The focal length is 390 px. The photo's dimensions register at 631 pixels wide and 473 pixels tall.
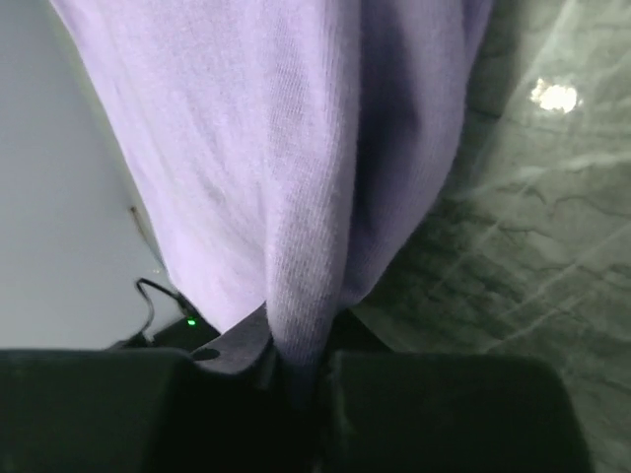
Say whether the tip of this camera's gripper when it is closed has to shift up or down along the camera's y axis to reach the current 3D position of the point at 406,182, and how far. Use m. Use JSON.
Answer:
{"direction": "up", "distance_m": 0.028}

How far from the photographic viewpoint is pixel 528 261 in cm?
7.3

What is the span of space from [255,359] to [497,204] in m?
0.05

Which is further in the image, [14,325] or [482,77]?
[14,325]

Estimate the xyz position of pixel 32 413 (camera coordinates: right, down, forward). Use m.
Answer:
(-0.023, 0.014, 0.031)

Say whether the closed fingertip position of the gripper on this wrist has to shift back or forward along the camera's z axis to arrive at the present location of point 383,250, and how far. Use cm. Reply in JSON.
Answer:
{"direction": "back", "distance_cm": 6.3}

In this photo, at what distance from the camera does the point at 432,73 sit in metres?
0.06

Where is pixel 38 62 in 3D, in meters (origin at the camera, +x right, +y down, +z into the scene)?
(-0.379, -0.230, 0.511)

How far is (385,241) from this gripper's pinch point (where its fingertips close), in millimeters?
69

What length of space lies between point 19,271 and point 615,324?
77.1cm

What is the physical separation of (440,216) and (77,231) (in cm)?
70.9

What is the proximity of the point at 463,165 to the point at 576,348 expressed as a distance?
4.1 cm

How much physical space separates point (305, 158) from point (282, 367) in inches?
1.94

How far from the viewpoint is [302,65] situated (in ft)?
0.23

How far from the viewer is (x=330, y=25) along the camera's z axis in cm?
6.3

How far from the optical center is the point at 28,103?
0.52 meters

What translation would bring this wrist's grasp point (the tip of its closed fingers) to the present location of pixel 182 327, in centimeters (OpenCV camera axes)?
(-17.6, 10.1, 34.7)

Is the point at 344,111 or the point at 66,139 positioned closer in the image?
the point at 344,111

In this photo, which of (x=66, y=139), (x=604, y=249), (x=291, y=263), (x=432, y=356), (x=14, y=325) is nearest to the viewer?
(x=432, y=356)

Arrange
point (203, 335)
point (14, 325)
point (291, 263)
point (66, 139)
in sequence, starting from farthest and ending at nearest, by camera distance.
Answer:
point (14, 325)
point (66, 139)
point (203, 335)
point (291, 263)

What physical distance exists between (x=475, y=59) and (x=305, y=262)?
1.90 inches

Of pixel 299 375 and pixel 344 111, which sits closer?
pixel 344 111

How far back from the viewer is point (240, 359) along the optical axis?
0.07 m

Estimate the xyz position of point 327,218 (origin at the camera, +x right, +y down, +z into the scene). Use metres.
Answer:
(0.001, -0.003, 0.077)

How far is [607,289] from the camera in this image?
63 mm

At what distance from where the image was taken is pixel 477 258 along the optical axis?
8.3cm

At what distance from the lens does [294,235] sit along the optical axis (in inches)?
3.13
